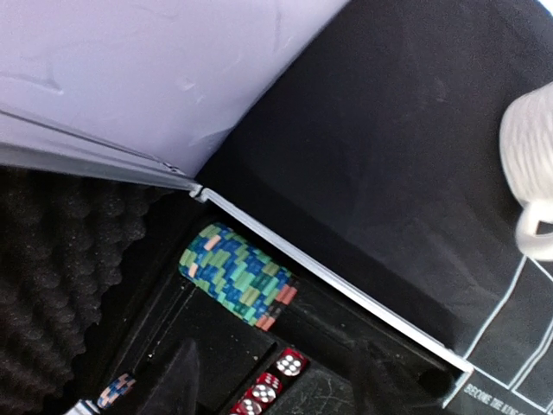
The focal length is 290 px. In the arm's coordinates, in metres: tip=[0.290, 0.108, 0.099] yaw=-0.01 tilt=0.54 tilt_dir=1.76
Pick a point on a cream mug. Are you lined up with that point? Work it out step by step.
Cream mug: pixel (523, 150)
Spot straight below the gripper: (286, 312)
Gap right in the picture ~ 0.166 m
Gap up in the picture ~ 0.093 m
Picture right, in the arm's axes = (cos(yaw), sin(yaw)) = (cos(-0.01), sin(-0.01)) = (1.000, -0.010)
Picture up, in the arm's axes = (-sin(yaw), cos(yaw)) = (0.010, 1.000)
Move = gap right * picture right + gap up * picture up = 0.166 * (1.000, -0.010) + 0.093 * (0.010, 1.000) = (0.167, 0.091) m
Goal = tip + move = (0.290, 0.108) + (0.167, 0.091) = (0.457, 0.199) m
Length of the move = sqrt(0.167**2 + 0.091**2) = 0.190 m
Lined up (within 0.02 m)? 0.190 >= 0.02, so no
